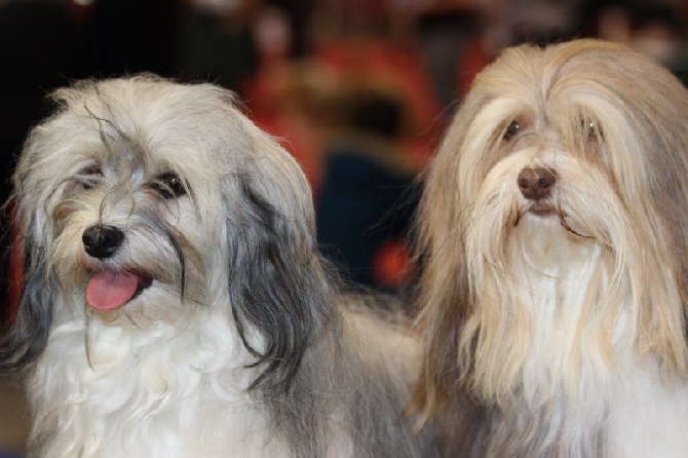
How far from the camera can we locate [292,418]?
2199mm

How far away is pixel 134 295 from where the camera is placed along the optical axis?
2.14 m

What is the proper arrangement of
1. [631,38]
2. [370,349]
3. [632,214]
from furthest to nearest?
[631,38] > [370,349] > [632,214]

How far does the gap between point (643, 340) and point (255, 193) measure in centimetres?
81

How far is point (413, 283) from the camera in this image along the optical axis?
2652mm

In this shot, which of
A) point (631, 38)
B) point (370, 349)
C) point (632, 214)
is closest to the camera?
point (632, 214)

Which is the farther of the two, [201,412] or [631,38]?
[631,38]

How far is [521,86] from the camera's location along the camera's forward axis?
220 centimetres

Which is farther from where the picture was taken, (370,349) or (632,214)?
(370,349)

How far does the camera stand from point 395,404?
98.0 inches

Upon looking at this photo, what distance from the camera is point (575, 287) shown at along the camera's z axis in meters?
2.18

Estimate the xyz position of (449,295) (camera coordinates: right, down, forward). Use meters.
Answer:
(0.22, 0.14, 2.31)

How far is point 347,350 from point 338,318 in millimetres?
93

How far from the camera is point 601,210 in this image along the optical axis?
6.78ft

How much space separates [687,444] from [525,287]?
17.0 inches

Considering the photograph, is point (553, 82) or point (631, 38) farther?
point (631, 38)

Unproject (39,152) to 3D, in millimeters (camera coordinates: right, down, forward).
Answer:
(-636, -160, 2291)

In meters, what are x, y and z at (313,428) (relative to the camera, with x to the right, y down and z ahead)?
(-0.06, 0.41, 2.22)

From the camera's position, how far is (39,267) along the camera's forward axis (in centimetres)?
229

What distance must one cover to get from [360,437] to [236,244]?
0.51 metres

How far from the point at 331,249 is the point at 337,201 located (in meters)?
1.48

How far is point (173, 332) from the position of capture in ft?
7.22

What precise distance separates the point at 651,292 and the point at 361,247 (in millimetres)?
2051
